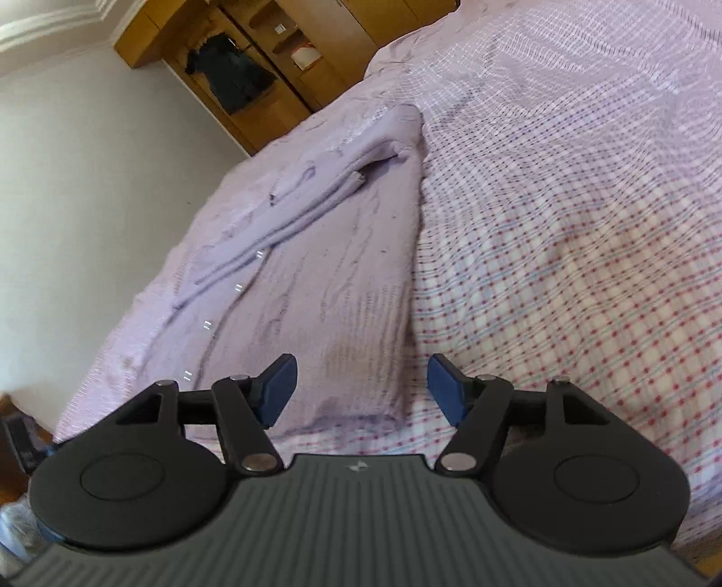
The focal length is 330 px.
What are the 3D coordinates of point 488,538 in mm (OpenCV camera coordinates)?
(21, 42, 39)

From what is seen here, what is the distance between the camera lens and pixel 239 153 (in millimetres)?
3543

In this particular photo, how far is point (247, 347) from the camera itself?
26.5 cm

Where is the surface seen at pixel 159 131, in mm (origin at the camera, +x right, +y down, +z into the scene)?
(-1926, -1428, 2598)

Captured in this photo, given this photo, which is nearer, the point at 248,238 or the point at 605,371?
the point at 605,371

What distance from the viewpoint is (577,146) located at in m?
0.189

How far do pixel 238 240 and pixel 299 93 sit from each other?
10.840 ft

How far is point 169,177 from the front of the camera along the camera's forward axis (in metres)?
2.573

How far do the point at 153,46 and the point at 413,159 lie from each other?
381.1cm

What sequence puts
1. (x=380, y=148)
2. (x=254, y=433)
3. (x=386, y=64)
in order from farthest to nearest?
(x=386, y=64), (x=380, y=148), (x=254, y=433)

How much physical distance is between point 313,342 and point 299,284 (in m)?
0.083

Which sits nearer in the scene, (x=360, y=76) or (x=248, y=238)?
(x=248, y=238)

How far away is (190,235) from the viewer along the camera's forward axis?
113.8 centimetres

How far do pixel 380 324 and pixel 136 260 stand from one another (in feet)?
8.120

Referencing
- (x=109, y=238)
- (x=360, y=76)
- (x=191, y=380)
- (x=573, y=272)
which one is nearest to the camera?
(x=573, y=272)

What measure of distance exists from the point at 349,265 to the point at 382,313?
0.075m

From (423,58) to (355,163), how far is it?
0.674 meters

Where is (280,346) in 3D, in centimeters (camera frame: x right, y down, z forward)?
(-5.7, 4.8, 23.6)

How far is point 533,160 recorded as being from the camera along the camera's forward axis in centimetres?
20.9

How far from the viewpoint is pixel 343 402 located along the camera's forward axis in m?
0.163

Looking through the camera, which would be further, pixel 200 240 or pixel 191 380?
pixel 200 240

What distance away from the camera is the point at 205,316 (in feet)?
1.305

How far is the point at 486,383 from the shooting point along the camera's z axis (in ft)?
0.281
